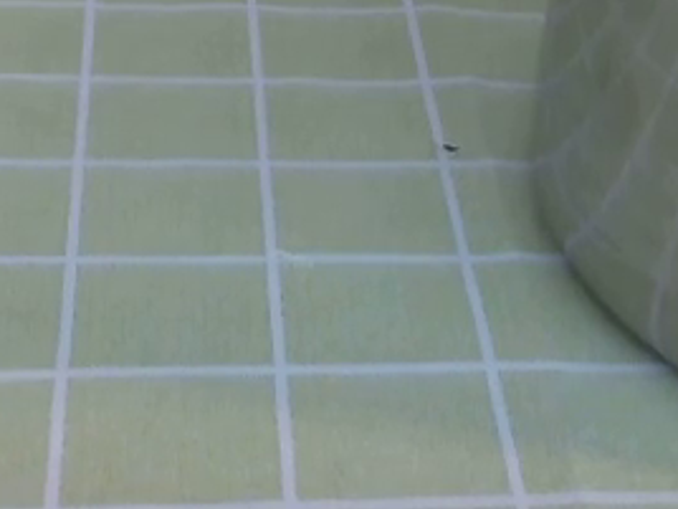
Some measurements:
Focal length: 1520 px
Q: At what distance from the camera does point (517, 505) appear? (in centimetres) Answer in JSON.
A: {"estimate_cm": 32.9}
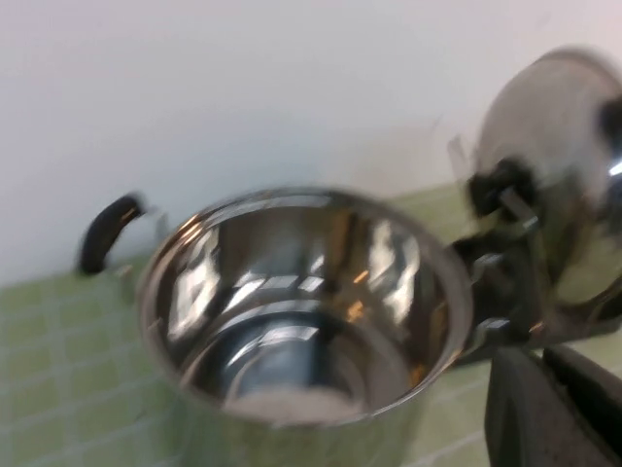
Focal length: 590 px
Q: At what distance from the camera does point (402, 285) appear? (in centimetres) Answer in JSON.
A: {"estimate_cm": 50.6}
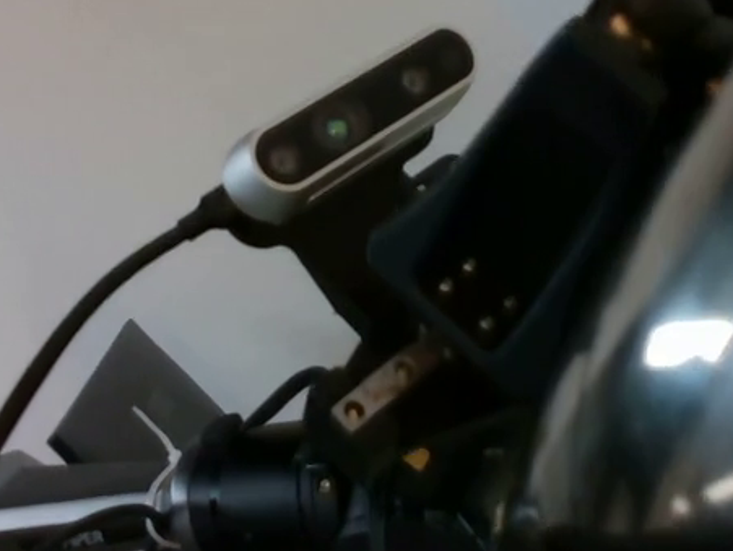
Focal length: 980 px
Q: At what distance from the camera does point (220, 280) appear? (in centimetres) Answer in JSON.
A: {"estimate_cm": 112.3}
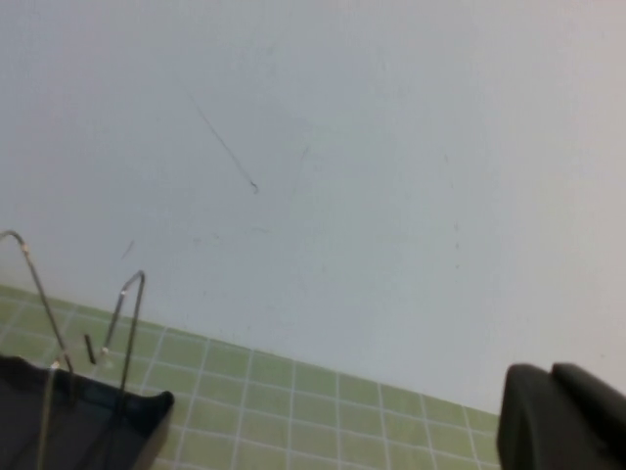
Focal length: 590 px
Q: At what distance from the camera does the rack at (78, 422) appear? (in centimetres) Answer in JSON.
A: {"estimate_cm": 50.2}
